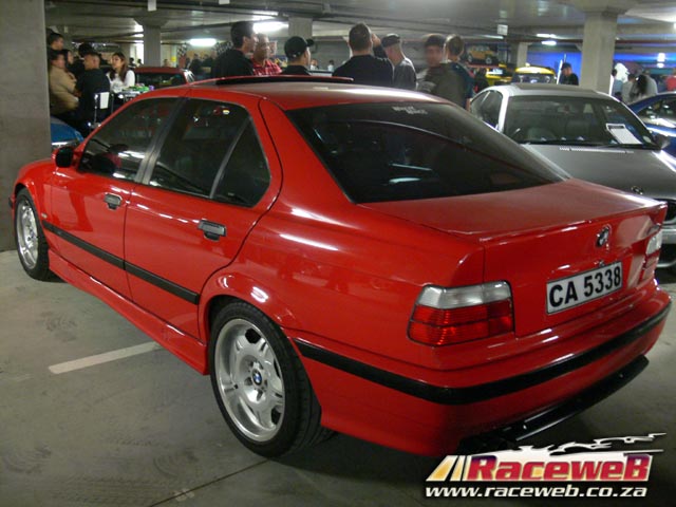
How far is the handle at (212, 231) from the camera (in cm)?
263.7
